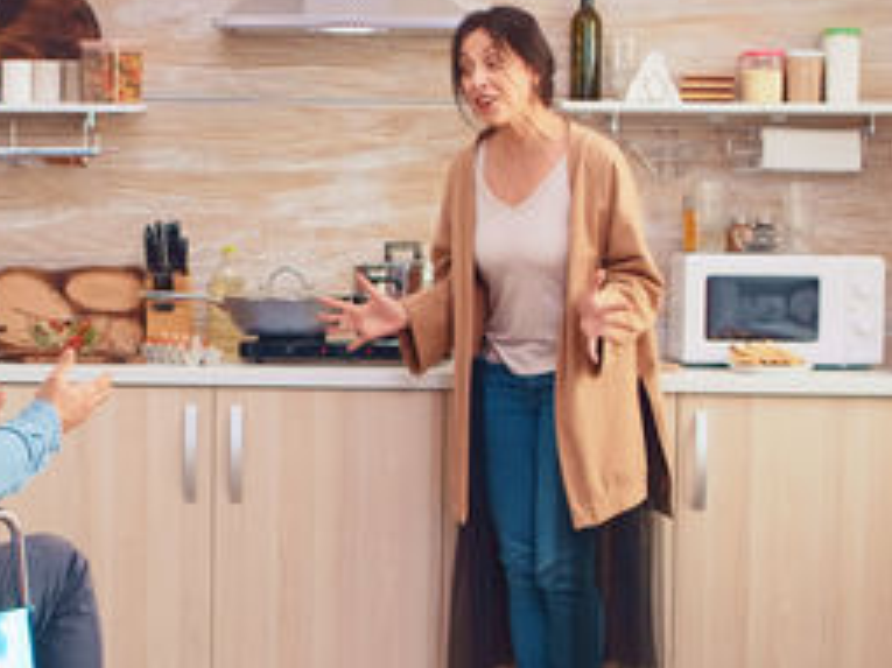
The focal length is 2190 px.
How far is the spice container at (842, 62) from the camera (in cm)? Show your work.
Endpoints: (841, 27), (841, 106)
Physical span ≈ 17.0 cm
Span in the image = 106 − 27 = 79 px
Depth = focal length × physical span / span in the image = 2190 × 17.0 / 79 = 471.3 cm
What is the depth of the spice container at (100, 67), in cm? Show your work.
Endpoints: (97, 39), (97, 103)
Physical span ≈ 14.3 cm
Span in the image = 103 − 39 = 64 px
Depth = focal length × physical span / span in the image = 2190 × 14.3 / 64 = 489.3 cm
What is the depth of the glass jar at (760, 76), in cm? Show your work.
Endpoints: (760, 48), (760, 105)
Physical span ≈ 12.5 cm
Span in the image = 105 − 48 = 57 px
Depth = focal length × physical span / span in the image = 2190 × 12.5 / 57 = 480.3 cm
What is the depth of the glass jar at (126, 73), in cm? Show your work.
Endpoints: (129, 43), (127, 103)
Physical span ≈ 13.4 cm
Span in the image = √((129 − 127)² + (103 − 43)²) = 60 px
Depth = focal length × physical span / span in the image = 2190 × 13.4 / 60 = 489.1 cm
